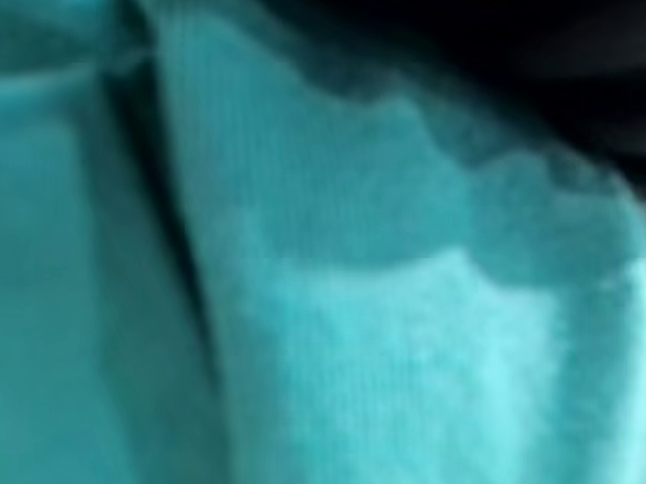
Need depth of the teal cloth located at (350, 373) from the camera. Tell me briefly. The range from the camera to the teal cloth located at (350, 373) is 5.9 cm.
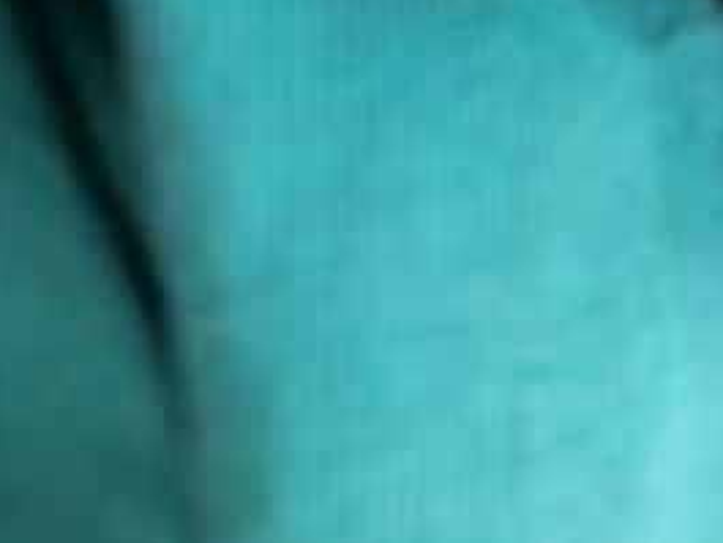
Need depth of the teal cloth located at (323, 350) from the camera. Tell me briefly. The range from the camera to the teal cloth located at (323, 350) is 5.9 cm.
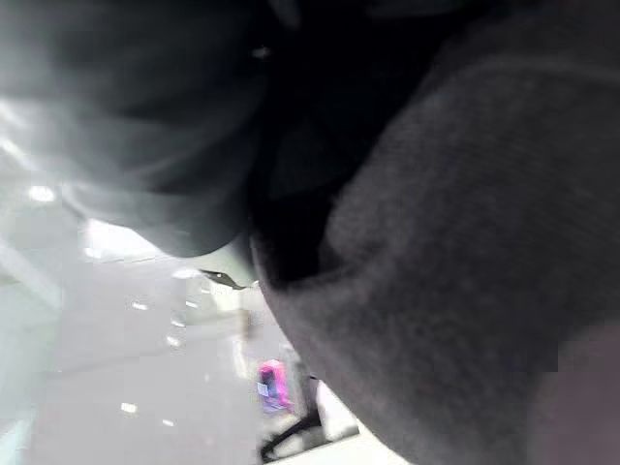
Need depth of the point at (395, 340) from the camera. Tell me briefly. The range from the camera to the point at (395, 340) is 9.4 cm.
